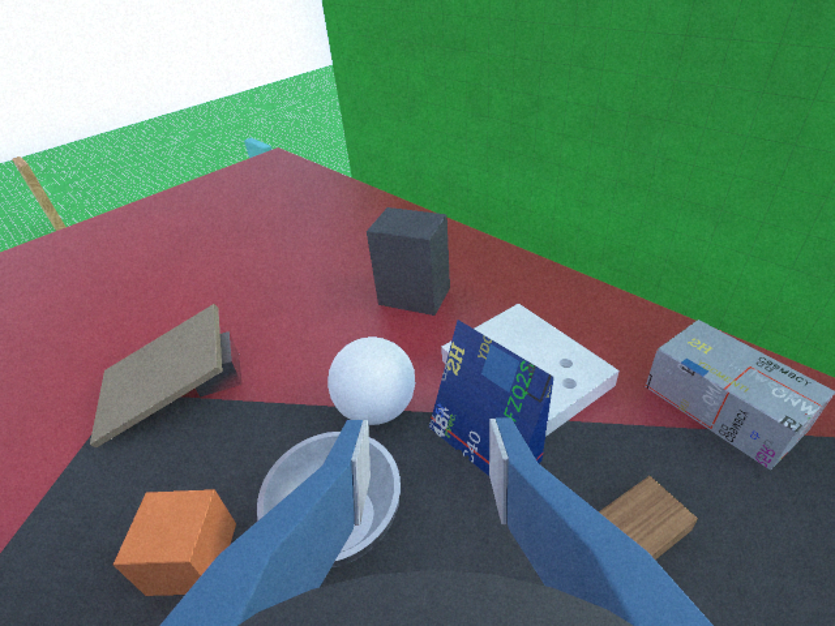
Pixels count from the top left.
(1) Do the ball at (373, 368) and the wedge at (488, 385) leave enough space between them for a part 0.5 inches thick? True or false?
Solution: True
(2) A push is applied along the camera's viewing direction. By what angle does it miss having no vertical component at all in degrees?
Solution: 40 deg
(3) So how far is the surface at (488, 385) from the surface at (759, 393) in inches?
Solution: 7.1 inches
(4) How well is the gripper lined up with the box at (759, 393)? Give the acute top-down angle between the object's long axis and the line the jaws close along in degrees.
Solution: 54 deg
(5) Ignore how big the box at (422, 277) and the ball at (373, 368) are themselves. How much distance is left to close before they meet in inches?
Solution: 3.6 inches
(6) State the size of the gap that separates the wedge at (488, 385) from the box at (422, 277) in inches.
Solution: 4.4 inches
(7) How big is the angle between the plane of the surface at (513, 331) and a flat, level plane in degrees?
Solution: 0 deg
